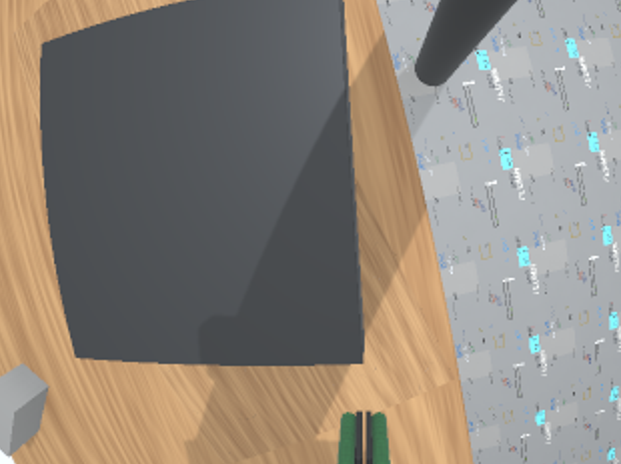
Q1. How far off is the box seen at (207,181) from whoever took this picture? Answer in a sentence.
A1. The box seen at (207,181) is at a depth of 26.7 cm.

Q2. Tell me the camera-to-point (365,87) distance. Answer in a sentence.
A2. The depth of point (365,87) is 28.3 cm.

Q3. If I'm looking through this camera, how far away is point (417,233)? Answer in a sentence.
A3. From where the picture was taken, point (417,233) is about 29.3 cm away.

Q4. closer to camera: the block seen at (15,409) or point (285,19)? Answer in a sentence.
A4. Of the block seen at (15,409) and point (285,19), the one in front from the camera's view is point (285,19).

